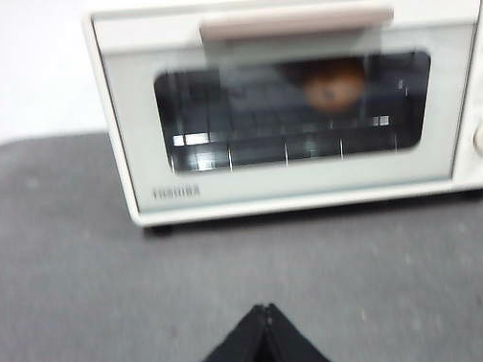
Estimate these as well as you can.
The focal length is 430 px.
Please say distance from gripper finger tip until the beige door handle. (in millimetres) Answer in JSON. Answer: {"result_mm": 250}
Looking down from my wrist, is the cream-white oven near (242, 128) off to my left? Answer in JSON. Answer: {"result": true}
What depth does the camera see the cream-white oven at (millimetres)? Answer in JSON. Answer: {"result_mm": 367}
